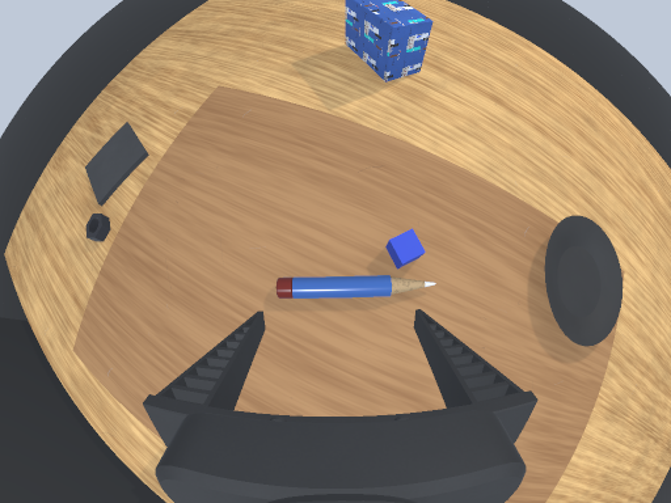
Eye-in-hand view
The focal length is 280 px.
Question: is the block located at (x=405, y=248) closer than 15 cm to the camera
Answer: Nope.

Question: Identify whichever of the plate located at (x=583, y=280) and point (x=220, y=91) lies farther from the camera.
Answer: point (x=220, y=91)

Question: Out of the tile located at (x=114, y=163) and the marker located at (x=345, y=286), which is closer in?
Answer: marker

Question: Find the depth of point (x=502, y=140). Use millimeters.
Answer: 285

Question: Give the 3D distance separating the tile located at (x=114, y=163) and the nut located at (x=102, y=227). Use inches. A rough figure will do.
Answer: 4

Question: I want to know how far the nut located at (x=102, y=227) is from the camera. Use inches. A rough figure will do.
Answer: 10

